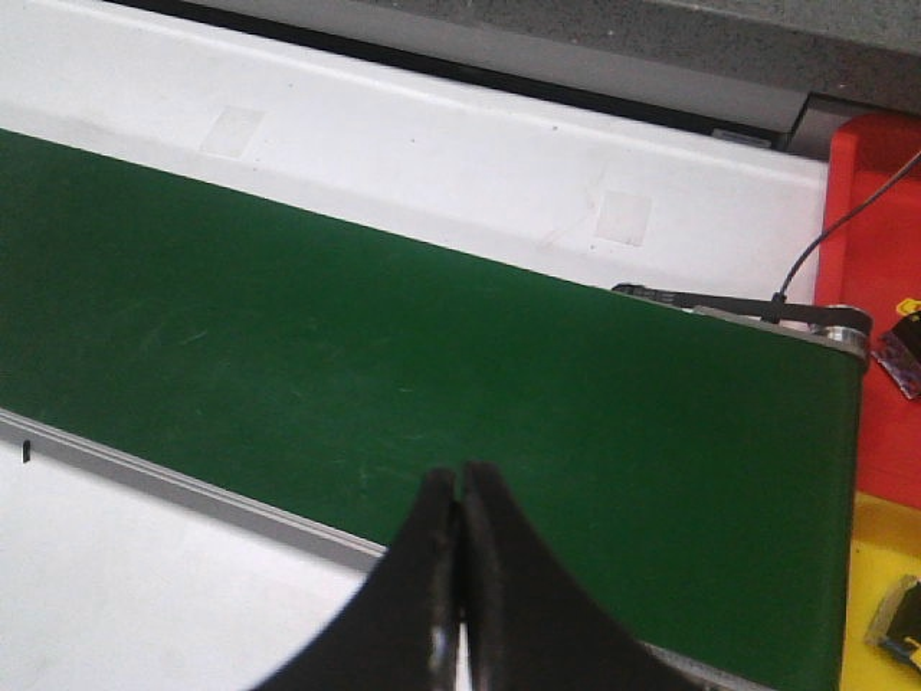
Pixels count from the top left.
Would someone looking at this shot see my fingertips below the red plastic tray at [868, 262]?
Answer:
yes
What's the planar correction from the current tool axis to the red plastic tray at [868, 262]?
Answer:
23.8 centimeters to the right, 4.0 centimeters down
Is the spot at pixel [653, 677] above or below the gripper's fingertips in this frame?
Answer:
below
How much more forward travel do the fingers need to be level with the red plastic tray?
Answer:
31.3 centimeters
